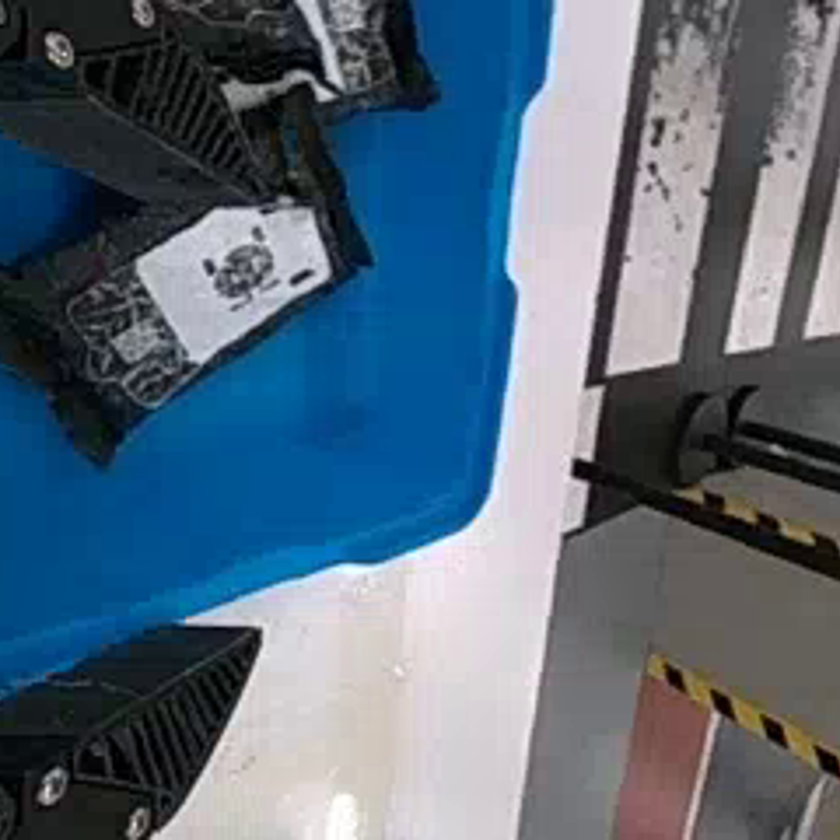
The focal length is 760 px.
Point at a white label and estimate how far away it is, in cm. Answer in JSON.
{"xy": [243, 264], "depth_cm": 27.6}
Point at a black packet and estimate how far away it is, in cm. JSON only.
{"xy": [120, 316], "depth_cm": 24.8}
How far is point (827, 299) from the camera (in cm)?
325.5
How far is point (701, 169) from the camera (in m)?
2.122
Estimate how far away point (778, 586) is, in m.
2.418
